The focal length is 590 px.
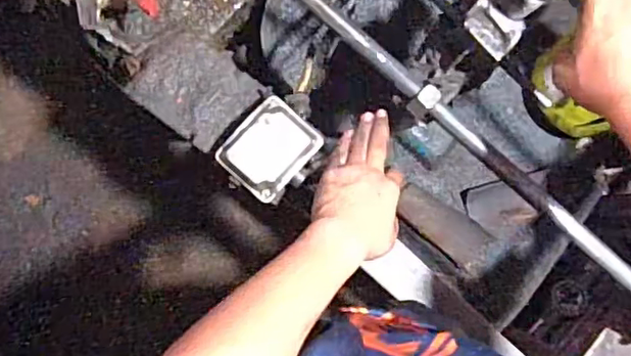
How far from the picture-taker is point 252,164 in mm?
583

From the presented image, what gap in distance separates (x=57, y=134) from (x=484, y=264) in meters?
0.952

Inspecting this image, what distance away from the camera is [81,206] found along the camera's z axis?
1.339 metres

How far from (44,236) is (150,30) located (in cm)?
83.0

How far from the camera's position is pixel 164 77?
63.3 centimetres

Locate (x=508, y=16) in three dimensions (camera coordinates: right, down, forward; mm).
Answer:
(179, -149, 522)

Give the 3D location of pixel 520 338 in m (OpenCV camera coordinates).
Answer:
(0.372, 0.285, 1.057)

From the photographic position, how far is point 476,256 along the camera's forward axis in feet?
3.499

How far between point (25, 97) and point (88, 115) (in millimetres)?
139

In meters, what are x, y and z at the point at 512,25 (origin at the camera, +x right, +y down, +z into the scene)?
(0.182, -0.142, 0.523)

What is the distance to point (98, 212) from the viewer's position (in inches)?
52.79

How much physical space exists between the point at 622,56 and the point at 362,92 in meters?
0.515

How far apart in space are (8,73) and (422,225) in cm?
96.1

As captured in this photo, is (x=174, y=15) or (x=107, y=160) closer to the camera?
(x=174, y=15)

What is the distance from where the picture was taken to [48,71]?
134.4 cm

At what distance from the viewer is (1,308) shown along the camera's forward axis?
4.256ft

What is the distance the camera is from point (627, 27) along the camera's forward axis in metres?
0.433

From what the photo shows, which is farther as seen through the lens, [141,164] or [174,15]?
[141,164]

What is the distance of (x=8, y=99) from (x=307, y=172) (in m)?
1.003

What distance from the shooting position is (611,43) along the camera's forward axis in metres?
0.433
